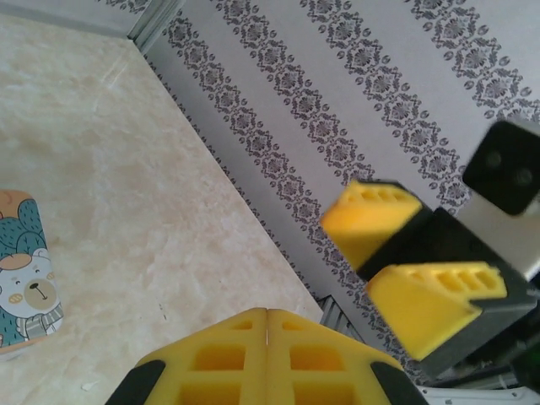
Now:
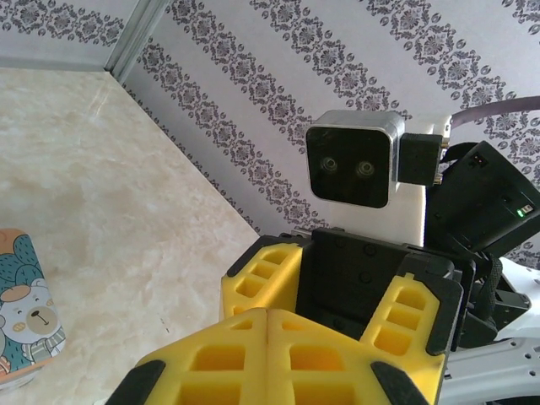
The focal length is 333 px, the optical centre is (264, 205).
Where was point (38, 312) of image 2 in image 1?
[37, 285]
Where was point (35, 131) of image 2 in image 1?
[51, 90]
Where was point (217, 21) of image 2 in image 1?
[252, 3]
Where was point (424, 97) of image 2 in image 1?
[457, 111]
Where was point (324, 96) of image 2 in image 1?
[352, 96]
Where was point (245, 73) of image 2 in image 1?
[274, 61]
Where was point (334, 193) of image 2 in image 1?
moved
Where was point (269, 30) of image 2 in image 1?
[306, 20]
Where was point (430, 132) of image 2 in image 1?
moved
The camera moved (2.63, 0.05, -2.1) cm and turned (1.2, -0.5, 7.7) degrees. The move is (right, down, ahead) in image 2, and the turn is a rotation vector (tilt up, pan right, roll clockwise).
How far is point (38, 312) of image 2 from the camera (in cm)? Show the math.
Match in image 1: (37, 285)
Lens distortion: small
With the camera's turn undone = (37, 285) rotated by (-1.2, 0.5, -7.7) degrees = (53, 322)
Parallax in x = 53 - 38 = 15 px
Pixels from centre = 53 - 264 = -211 px
Depth = (focal length * move right - pixels from centre * move ahead) / parallax = (333 * 2.63 - (-211) * (-2.1)) / 15 = (875.79 - 443.1) / 15 = 432.69 / 15 = 28.8 cm
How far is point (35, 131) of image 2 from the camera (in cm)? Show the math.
Match in image 1: (51, 90)
Lens distortion: small
With the camera's turn undone = (51, 90) rotated by (-1.2, 0.5, -7.7) degrees = (44, 127)
Parallax in x = 44 - 35 = 9 px, too small to triangulate
Depth by eye: about 49.4 cm
